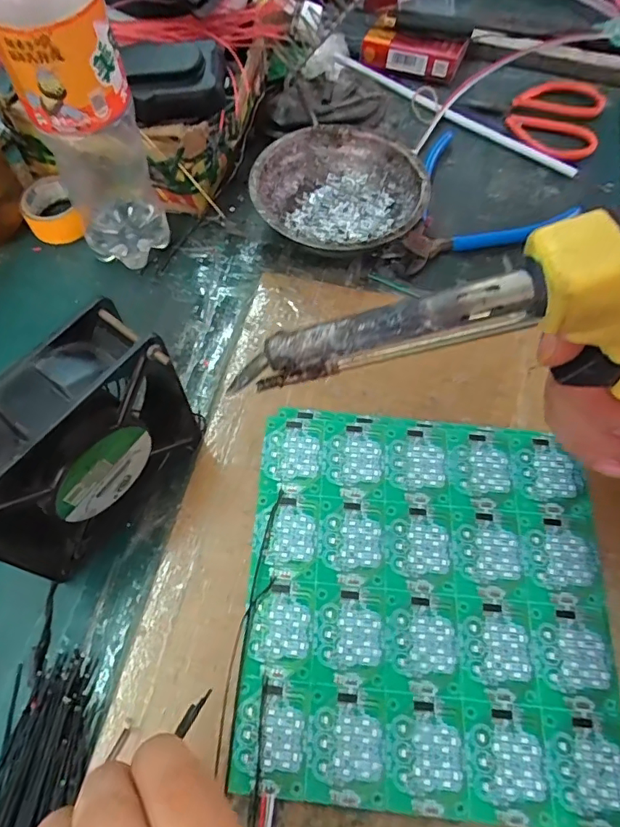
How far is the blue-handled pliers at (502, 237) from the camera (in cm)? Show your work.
Edge pixels: (441, 133), (576, 215)
True size across the view ≈ 12.2 cm
Size in pixels = √((576 - 441)² + (215 - 133)²) = 158 px
Focal length ≈ 520 px
Depth = focal length · true size / size in pixels = 520 · 12.2 / 158 = 40.2 cm
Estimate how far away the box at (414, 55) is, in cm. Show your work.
Edge pixels: (360, 47), (461, 63)
True size across the view ≈ 9.3 cm
Size in pixels = √((461 - 360)² + (63 - 47)²) = 102 px
Depth = focal length · true size / size in pixels = 520 · 9.3 / 102 = 47.4 cm
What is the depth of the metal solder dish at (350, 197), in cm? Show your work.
Edge pixels: (248, 189), (430, 189)
True size across the view ≈ 13.8 cm
Size in pixels = 430 - 248 = 182 px
Depth = focal length · true size / size in pixels = 520 · 13.8 / 182 = 39.4 cm
